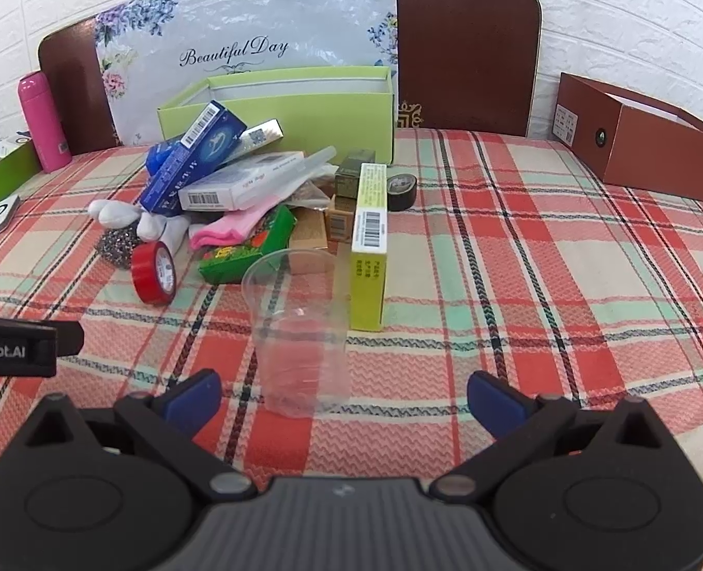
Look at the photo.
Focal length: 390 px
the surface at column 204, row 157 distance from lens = 308 mm
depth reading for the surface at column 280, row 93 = 512 mm
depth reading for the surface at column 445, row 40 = 451 mm
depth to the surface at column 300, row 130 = 401 mm
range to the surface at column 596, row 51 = 439 mm
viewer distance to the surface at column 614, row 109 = 352 mm
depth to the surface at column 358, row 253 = 215 mm
